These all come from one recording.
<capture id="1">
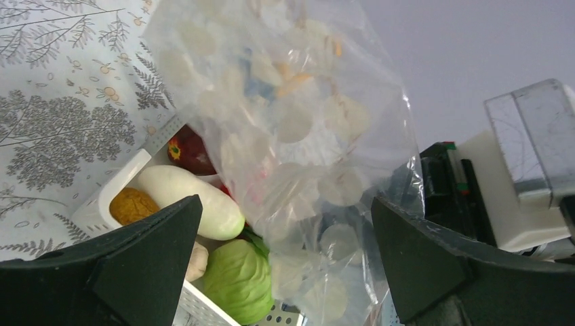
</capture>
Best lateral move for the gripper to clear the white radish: right.
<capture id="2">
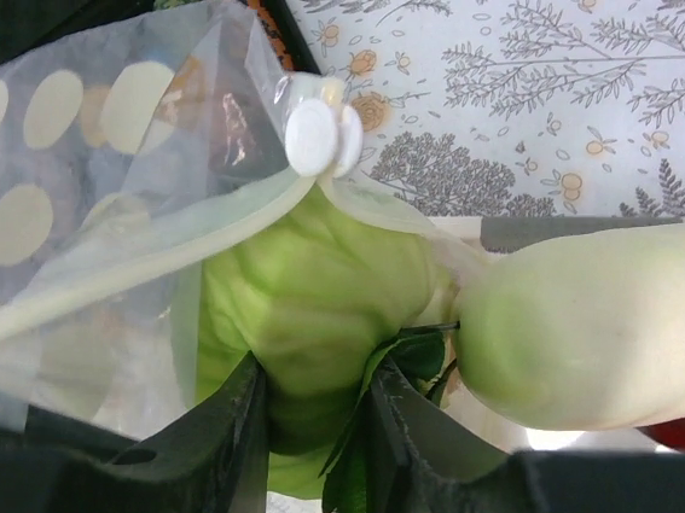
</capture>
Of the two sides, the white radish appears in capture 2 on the right.
